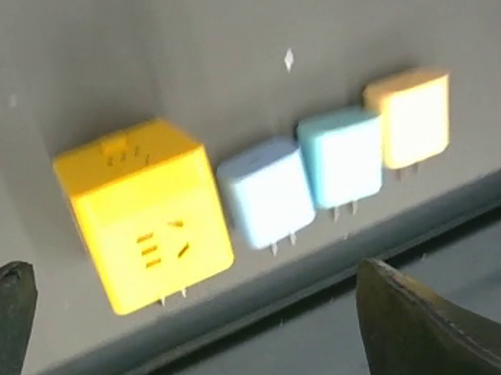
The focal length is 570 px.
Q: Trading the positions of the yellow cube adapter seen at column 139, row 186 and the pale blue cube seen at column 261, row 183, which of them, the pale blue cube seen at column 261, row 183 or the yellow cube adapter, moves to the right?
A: the yellow cube adapter
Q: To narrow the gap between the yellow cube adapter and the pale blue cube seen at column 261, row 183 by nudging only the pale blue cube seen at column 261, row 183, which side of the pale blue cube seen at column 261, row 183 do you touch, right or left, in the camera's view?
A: right
